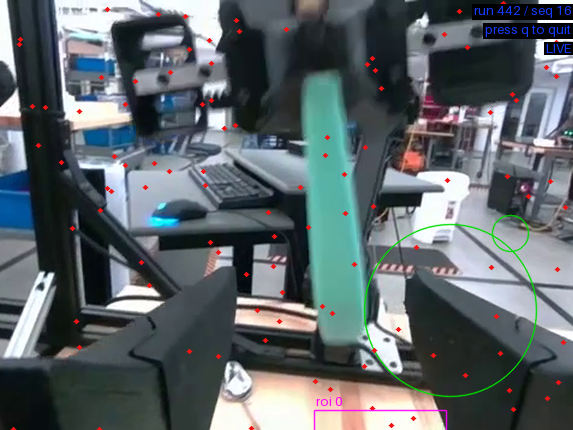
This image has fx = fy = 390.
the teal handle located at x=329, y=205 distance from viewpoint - 13.1 cm.
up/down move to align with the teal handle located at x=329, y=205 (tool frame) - 1.3 cm up.
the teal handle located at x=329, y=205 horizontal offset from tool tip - 0.4 cm right.
